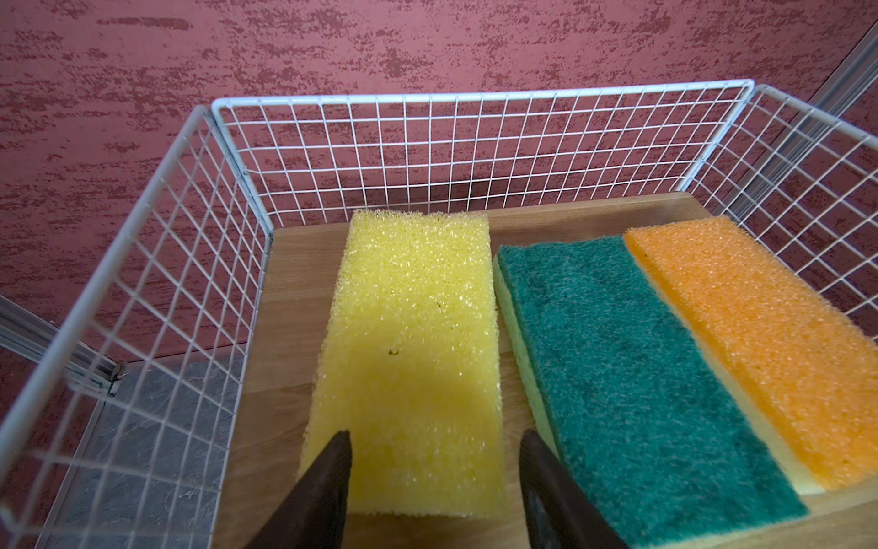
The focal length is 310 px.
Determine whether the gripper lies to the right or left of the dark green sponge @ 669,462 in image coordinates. left
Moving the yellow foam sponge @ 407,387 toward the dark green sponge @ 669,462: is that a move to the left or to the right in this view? right
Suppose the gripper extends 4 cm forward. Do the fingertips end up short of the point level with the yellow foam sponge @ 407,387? no
